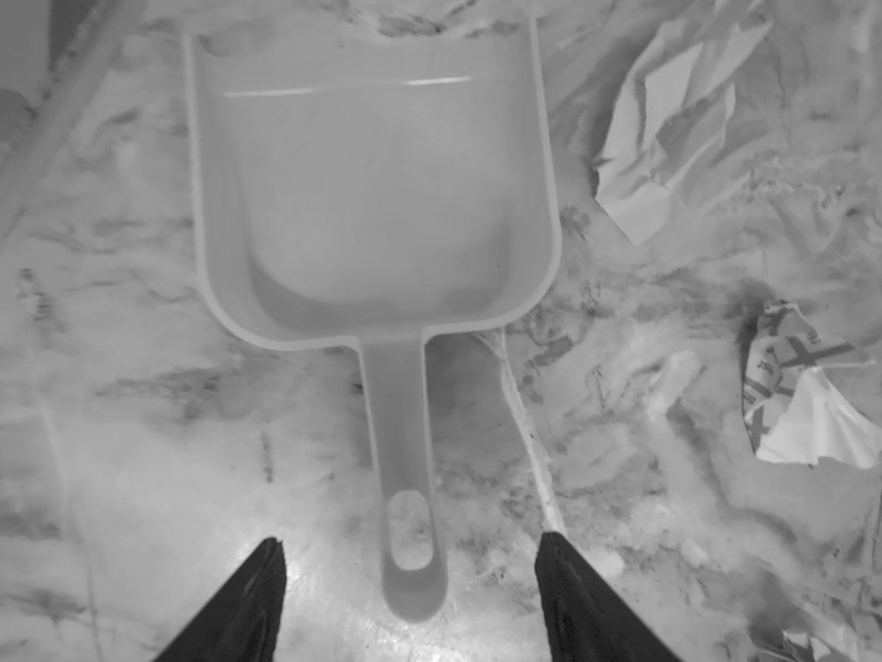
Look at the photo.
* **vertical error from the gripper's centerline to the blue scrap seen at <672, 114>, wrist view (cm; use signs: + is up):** +9.9
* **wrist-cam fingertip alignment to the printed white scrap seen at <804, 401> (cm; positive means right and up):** [+14.8, +1.0]
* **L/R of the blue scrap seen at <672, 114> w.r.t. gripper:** right
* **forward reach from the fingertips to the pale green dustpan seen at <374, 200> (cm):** 9.4
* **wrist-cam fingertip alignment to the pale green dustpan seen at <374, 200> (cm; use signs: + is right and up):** [-1.2, +7.1]
